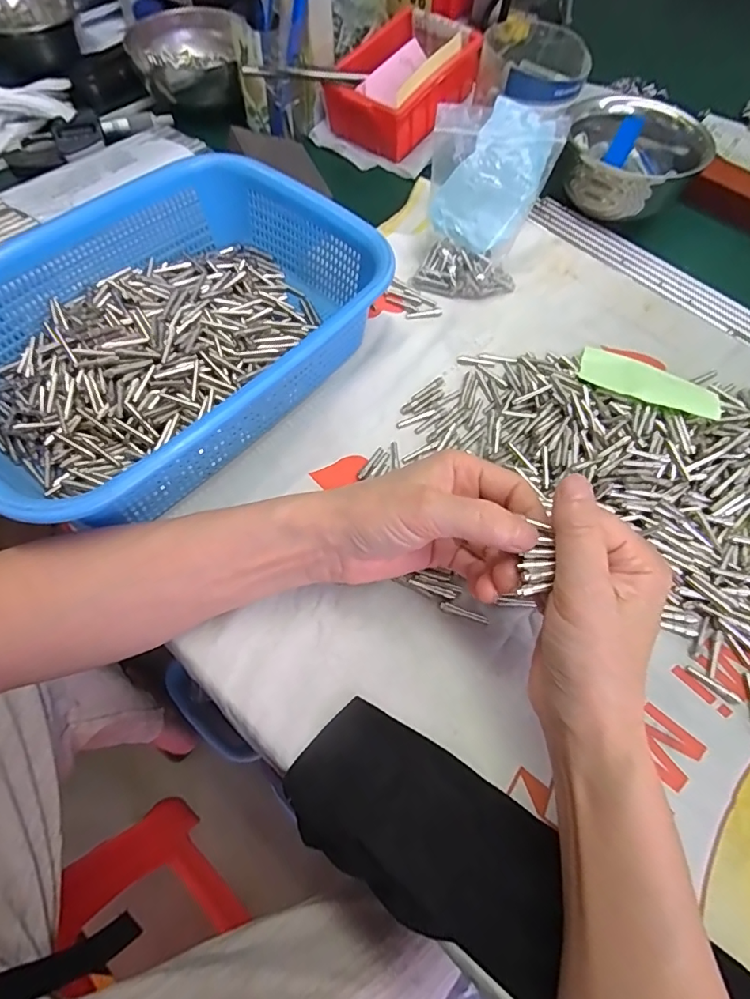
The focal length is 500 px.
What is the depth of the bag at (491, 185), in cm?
38.5
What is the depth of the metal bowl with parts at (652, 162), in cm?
46.1
